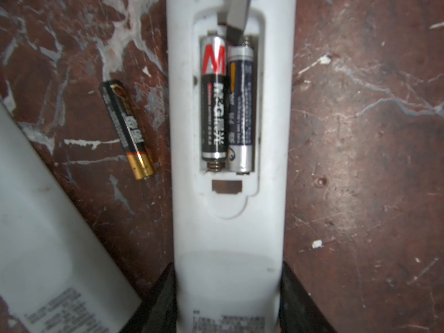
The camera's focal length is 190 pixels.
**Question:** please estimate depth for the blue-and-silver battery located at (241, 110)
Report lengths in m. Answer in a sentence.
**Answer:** The blue-and-silver battery located at (241, 110) lies at roughly 0.068m from the camera.

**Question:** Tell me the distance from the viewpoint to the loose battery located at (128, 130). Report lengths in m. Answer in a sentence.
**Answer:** The loose battery located at (128, 130) is at a depth of 0.085m.

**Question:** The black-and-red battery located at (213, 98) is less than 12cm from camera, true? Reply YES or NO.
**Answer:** YES

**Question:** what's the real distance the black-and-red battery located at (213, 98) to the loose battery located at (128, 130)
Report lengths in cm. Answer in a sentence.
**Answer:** Measured point to point, the black-and-red battery located at (213, 98) and the loose battery located at (128, 130) are 4.3cm apart.

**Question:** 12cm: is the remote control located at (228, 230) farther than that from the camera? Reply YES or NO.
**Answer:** NO

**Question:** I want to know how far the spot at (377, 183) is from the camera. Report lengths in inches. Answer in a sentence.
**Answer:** From the viewpoint of this photo, the spot at (377, 183) is 3.4in away.

